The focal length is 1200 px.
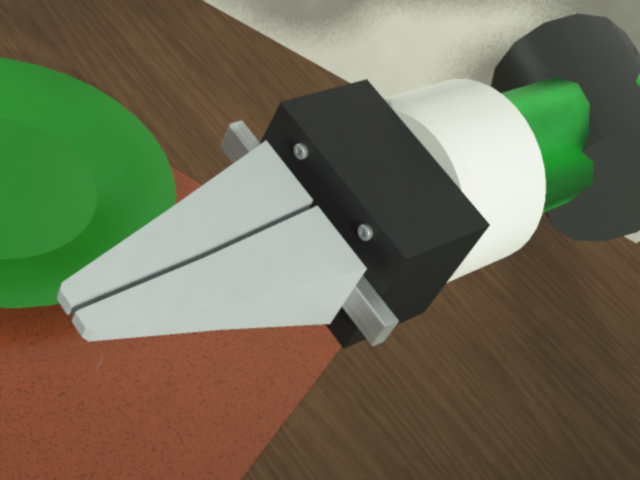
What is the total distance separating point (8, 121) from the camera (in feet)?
2.221

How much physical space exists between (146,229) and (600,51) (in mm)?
205

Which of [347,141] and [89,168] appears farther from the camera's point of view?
[89,168]

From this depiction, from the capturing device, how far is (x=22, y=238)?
2.027 ft

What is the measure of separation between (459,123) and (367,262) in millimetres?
58

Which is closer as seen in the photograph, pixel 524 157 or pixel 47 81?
pixel 524 157

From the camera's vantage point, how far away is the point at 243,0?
811mm

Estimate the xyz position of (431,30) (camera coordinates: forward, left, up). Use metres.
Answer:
(0.758, -0.070, 0.132)

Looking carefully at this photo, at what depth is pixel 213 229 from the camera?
1.155 ft

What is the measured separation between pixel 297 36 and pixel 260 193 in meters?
0.460

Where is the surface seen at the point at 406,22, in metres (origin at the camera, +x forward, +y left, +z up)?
(0.764, -0.055, 0.138)

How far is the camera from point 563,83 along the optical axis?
1.473 feet

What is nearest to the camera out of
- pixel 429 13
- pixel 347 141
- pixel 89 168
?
pixel 347 141

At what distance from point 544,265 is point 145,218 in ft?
0.811

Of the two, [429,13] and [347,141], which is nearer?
[347,141]

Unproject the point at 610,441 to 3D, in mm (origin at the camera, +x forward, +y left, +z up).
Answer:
(642, -155, -107)

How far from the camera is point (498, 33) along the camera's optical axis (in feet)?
2.423

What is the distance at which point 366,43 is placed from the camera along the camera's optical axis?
78.5 cm

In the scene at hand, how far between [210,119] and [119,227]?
0.129 meters

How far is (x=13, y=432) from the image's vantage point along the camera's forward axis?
0.540 metres

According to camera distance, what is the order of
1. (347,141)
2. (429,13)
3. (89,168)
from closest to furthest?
1. (347,141)
2. (89,168)
3. (429,13)

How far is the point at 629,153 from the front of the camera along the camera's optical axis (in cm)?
44.0

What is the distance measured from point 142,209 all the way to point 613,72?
0.288m
